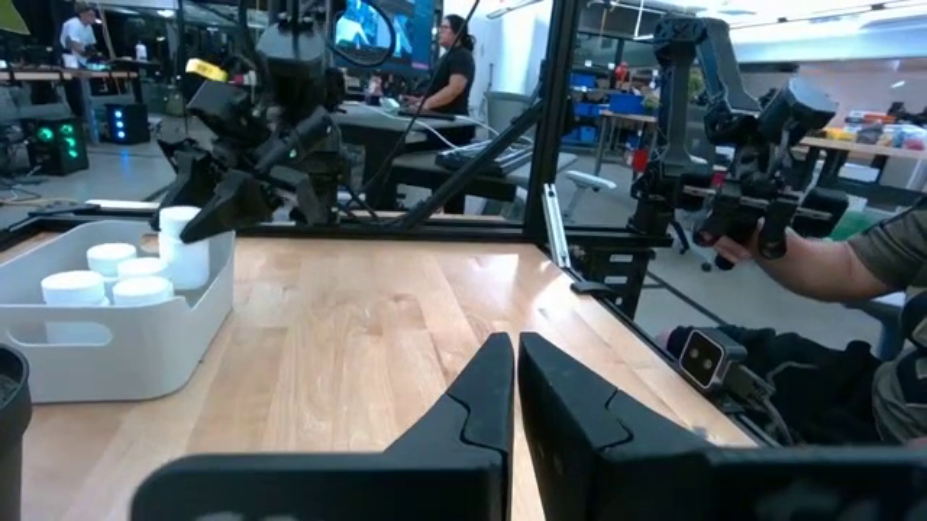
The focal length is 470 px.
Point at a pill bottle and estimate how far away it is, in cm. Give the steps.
Position in the image: (184, 258)
Edges: (180, 208), (187, 290)
Span in the image = √((187 - 180)² + (290 - 208)²) = 82 px
Real span ≈ 7.7 cm
Distance from the camera = focal length · real span / span in the image = 470 · 7.7 / 82 = 44.1 cm
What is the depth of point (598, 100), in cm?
439.9
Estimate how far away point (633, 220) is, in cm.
91.8
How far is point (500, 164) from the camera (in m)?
1.045
